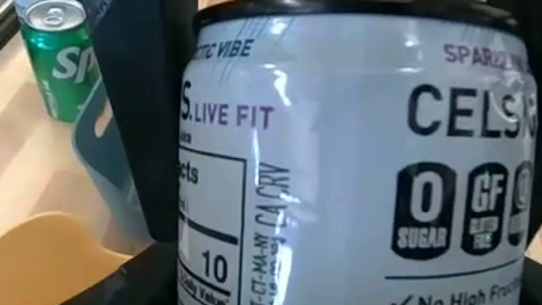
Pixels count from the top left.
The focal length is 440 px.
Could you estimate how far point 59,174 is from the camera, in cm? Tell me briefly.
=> Along the camera's viewing axis, point 59,174 is 44.0 cm out.
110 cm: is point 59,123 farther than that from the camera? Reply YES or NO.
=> NO
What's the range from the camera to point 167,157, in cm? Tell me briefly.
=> The estimated depth of point 167,157 from the camera is 6.9 cm.
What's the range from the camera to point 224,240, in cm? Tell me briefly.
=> From the viewpoint of this photo, point 224,240 is 5.7 cm away.
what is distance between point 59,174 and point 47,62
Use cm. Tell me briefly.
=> Measured in 3D, the distance from point 59,174 to point 47,62 is 11.0 cm.
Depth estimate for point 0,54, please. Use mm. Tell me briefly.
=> Relative to the camera, point 0,54 sits at a depth of 533 mm.
